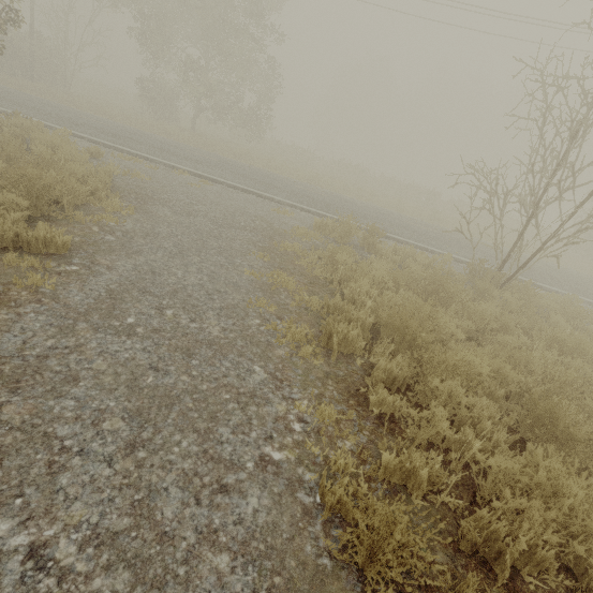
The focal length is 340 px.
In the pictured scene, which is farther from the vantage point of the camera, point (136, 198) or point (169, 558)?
point (136, 198)

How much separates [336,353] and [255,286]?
6.79 ft

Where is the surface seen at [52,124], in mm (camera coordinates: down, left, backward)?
(-5878, 8365, -12181)

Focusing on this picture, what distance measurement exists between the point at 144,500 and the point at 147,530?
0.20 m

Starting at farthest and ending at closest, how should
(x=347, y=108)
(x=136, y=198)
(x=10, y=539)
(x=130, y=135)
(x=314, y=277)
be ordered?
1. (x=347, y=108)
2. (x=130, y=135)
3. (x=136, y=198)
4. (x=314, y=277)
5. (x=10, y=539)

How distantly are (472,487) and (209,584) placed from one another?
2368mm

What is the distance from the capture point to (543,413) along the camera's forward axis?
352 centimetres

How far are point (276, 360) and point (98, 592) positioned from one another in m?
2.46

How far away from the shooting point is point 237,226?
830 centimetres

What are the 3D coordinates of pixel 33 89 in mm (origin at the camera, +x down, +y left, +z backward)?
(-12827, 16261, -22108)

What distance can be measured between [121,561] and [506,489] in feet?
8.67

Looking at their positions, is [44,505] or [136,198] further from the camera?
[136,198]

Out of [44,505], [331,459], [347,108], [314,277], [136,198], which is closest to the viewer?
[44,505]

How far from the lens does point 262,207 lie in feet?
34.2

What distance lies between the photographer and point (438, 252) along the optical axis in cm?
1126

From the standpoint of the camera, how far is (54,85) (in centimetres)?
2582

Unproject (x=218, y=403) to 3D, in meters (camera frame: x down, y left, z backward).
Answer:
(0.98, 0.71, -3.16)

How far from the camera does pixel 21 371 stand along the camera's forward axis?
2918 millimetres

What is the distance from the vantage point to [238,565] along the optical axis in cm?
204

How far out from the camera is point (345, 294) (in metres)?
5.88

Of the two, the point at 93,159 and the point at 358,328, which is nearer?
the point at 358,328
